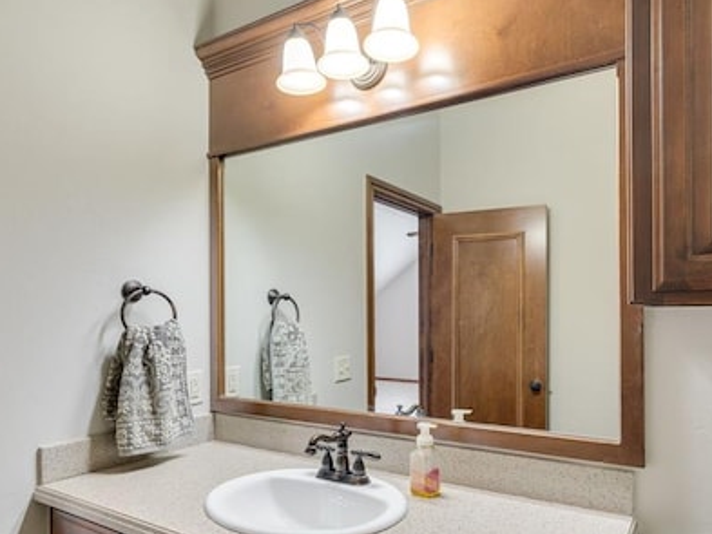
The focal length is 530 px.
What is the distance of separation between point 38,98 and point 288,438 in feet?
3.77

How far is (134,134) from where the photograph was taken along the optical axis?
1.69 metres

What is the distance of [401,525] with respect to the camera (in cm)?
103

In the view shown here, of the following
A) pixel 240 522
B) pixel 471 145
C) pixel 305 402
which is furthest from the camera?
pixel 305 402

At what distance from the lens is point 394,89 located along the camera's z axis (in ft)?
4.82

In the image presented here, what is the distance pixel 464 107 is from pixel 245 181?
2.74ft

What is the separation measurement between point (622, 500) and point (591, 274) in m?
0.50

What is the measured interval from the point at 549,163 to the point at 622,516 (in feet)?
2.65

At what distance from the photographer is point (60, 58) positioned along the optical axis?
5.05ft

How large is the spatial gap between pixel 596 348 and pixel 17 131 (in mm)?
1512

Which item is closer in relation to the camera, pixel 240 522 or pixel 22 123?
pixel 240 522

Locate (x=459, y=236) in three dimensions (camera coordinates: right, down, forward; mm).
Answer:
(278, -77, 1388)

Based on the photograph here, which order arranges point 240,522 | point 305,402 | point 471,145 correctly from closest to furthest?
point 240,522 → point 471,145 → point 305,402

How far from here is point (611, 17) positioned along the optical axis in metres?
1.13

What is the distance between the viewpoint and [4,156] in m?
1.41

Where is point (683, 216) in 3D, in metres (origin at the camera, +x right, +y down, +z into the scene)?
(0.50, -0.08, 0.77)

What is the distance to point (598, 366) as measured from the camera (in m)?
1.13

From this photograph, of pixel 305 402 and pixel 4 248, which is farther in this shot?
pixel 305 402

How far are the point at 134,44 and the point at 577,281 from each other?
4.79 feet

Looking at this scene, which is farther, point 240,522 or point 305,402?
point 305,402

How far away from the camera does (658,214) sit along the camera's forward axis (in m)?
0.79

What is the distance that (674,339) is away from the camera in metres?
1.03

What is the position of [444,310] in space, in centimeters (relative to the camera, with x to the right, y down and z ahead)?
(24, 12, 141)
